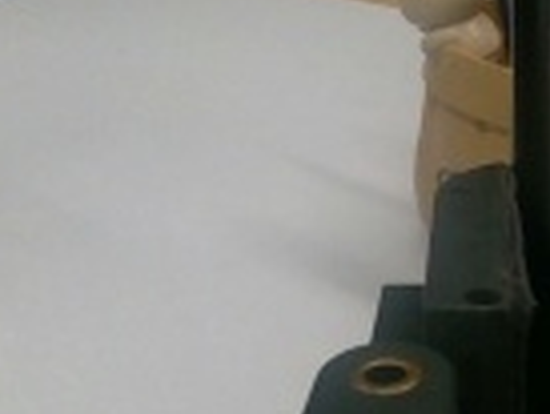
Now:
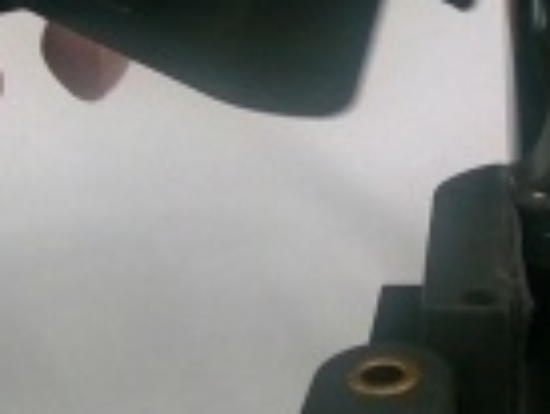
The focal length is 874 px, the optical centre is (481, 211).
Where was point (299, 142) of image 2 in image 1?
out of view
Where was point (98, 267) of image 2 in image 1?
out of view
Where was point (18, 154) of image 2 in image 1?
out of view
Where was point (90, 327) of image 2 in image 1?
out of view
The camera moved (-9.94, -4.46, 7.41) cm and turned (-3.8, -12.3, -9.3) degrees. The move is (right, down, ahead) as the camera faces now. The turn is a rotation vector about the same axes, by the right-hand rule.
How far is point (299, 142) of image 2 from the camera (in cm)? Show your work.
Match in image 1: out of view, so can't triangulate
Depth by eye: about 32.8 cm
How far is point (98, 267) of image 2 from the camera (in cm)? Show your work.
Match in image 1: out of view, so can't triangulate
Depth by eye: about 26.9 cm
